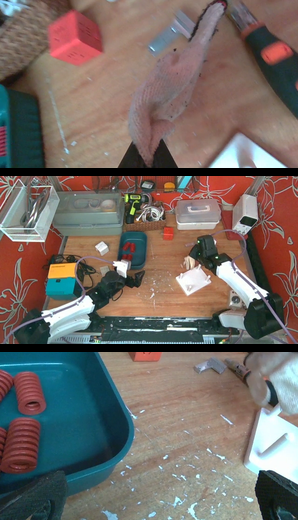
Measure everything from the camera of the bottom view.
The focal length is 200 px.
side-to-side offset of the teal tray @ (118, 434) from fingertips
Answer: Roughly 1.9 inches to the left for the teal tray @ (118, 434).
